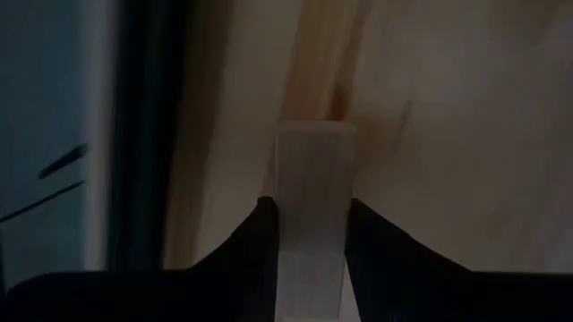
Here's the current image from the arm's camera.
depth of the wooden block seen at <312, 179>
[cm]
Looks like 9.3 cm.
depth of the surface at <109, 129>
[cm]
Looks like 10.7 cm.
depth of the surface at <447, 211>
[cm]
Looks like 12.5 cm.
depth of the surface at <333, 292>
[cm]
Looks like 10.1 cm.
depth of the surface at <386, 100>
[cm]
Looks like 11.3 cm.
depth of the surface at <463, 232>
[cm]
Looks like 12.8 cm.
